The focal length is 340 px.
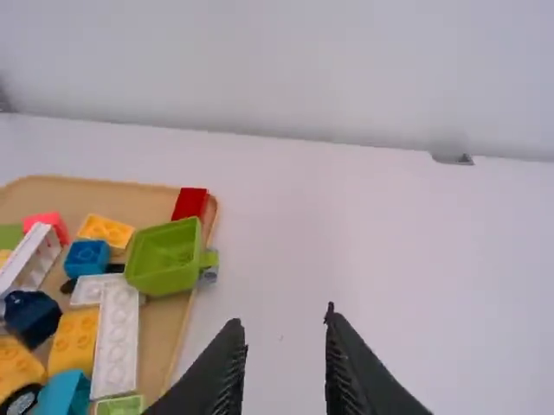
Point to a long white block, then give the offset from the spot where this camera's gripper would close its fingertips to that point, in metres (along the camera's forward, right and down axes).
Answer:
(116, 346), offset (0.176, -0.136, 0.075)

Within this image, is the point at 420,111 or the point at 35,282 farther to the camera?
the point at 420,111

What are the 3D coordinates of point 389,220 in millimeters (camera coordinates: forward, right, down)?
(429, 133, 13)

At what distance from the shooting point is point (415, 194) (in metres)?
0.470

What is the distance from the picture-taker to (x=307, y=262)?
37.3cm

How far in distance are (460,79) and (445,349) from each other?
40.0cm

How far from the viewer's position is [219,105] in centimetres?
55.6

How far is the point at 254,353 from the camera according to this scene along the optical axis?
0.296m

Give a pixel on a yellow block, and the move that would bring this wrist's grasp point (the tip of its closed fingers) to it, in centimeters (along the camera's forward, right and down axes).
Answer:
[73, 341], offset (17.5, -17.1, 7.1)

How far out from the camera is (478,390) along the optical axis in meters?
0.283

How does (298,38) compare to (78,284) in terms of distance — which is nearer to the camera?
(78,284)

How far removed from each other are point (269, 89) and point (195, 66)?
0.389 feet

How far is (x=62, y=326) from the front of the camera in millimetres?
278

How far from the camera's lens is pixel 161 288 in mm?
294

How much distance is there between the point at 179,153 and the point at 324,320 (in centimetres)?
33.2

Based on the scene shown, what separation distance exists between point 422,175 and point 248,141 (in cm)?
27.4

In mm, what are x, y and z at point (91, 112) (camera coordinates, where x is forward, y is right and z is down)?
(576, -332, -169)

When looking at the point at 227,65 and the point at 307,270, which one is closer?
the point at 307,270

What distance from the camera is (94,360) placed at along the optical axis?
0.263 m
